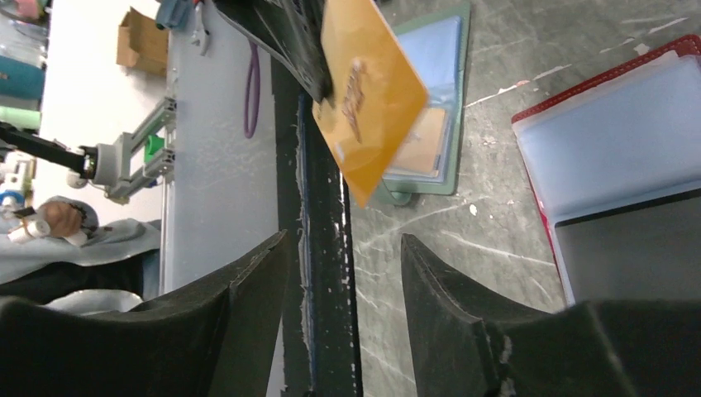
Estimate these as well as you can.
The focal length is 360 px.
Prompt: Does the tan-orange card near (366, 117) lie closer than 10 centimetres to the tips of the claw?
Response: yes

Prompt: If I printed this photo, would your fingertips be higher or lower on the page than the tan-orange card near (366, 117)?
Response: lower

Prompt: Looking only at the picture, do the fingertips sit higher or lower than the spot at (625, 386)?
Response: higher

